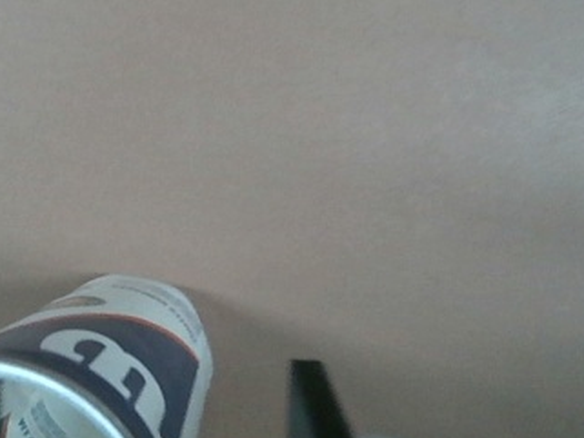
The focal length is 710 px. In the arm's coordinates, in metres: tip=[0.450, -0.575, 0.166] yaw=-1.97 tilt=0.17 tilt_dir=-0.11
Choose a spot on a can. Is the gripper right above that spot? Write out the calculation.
Can: pixel (100, 388)
Going straight down, the gripper lands at: (143, 415)
Error right in the picture ~ -0.006 m
Error up in the picture ~ 0.012 m
Picture right, in the arm's axes = (cos(yaw), sin(yaw)) = (cos(-1.97), sin(-1.97)) = (-0.389, -0.921)
Picture up, in the arm's axes = (-sin(yaw), cos(yaw)) = (0.921, -0.389)
Move = error right * picture right + error up * picture up = -0.006 * (-0.389, -0.921) + 0.012 * (0.921, -0.389) = (0.013, 0.001) m
Goal = tip + move = (0.450, -0.575) + (0.013, 0.001) = (0.463, -0.574) m
Distance to move = sqrt(0.013**2 + 0.001**2) = 0.013 m
Lined up (within 0.02 m)? 0.013 < 0.02, so yes
